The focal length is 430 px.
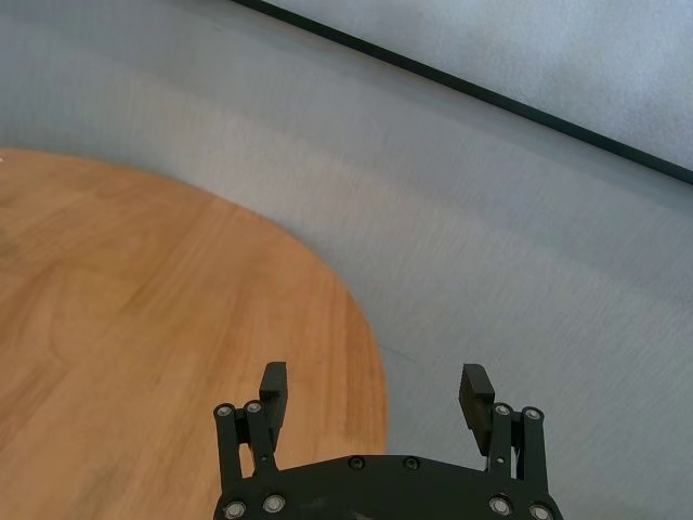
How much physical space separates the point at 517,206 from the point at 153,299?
0.405m

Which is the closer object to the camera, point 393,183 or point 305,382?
point 305,382

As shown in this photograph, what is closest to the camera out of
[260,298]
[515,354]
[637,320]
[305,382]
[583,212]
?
[305,382]

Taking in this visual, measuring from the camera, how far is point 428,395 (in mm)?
644

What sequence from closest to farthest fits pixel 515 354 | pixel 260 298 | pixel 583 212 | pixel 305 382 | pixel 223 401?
pixel 223 401, pixel 305 382, pixel 260 298, pixel 583 212, pixel 515 354

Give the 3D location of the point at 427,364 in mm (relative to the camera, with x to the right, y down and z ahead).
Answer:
(118, 149, 623)

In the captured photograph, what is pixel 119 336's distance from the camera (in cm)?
33.0

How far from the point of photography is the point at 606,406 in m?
0.574

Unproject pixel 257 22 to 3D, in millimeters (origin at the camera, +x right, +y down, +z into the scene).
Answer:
(-105, -282, 498)

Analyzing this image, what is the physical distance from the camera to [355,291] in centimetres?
60.6

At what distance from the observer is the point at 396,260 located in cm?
57.1

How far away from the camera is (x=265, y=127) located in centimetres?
54.6

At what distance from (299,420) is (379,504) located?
0.231 meters

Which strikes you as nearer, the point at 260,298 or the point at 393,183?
the point at 260,298

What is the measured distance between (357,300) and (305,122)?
9.85 inches

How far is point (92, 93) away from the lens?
59.0 centimetres

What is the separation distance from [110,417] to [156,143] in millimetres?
436

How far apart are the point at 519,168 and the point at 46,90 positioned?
2.149 feet

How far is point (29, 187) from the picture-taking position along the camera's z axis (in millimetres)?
462

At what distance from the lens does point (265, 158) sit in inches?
22.15

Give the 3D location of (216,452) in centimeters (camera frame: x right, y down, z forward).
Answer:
(-8.4, 12.3, 27.5)

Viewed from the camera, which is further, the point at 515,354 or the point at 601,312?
the point at 515,354

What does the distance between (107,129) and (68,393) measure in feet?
1.512
